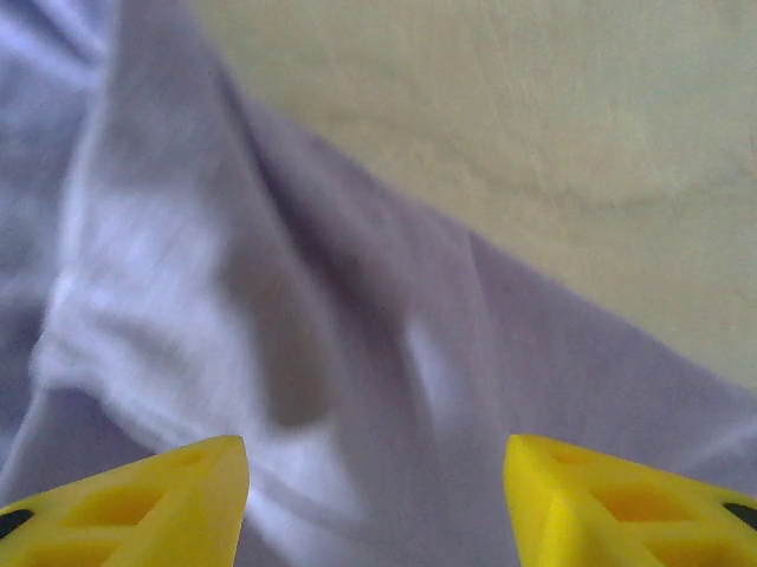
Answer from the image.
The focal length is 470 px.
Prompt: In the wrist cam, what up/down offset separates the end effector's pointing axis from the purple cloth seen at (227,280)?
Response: 0.8 inches up

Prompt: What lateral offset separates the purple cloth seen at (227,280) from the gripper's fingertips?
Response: 1.5 inches to the left

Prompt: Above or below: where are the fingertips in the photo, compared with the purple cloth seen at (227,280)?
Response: below

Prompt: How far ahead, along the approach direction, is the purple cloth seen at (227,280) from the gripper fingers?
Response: 1.5 inches

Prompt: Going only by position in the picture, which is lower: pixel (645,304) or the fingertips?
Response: the fingertips

